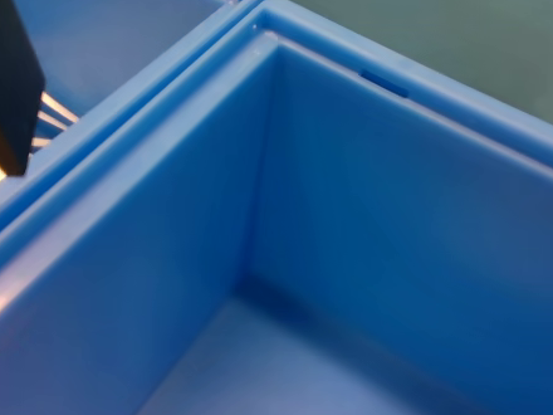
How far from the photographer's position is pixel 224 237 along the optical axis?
27.3 centimetres

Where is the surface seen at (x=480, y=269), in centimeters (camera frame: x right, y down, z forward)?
(6.4, 1.9, 24.3)

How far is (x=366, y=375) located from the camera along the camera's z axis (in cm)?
30.2

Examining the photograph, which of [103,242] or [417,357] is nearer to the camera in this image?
[103,242]

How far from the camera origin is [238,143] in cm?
23.7

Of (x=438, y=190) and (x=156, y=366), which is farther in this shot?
(x=156, y=366)

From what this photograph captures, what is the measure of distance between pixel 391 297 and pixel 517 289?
5.2cm

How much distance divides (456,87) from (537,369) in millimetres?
106

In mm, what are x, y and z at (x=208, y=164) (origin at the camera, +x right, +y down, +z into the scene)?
(-20, -13, 224)

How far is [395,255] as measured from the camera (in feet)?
0.862

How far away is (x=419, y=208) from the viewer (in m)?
0.240

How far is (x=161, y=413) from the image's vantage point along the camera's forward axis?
0.283 meters

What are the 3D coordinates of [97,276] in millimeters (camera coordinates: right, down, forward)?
(-45, 17, 196)

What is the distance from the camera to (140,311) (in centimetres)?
23.6

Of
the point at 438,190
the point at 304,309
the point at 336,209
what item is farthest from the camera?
the point at 304,309

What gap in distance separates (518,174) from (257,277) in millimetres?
140

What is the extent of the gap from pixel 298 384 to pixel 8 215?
0.513ft

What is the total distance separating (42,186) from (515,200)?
0.413ft

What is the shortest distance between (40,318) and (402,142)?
0.111 metres

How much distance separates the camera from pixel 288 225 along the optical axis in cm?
28.6

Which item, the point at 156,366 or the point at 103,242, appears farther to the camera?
the point at 156,366

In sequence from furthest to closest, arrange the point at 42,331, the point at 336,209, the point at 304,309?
the point at 304,309, the point at 336,209, the point at 42,331

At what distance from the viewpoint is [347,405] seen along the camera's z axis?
0.294m
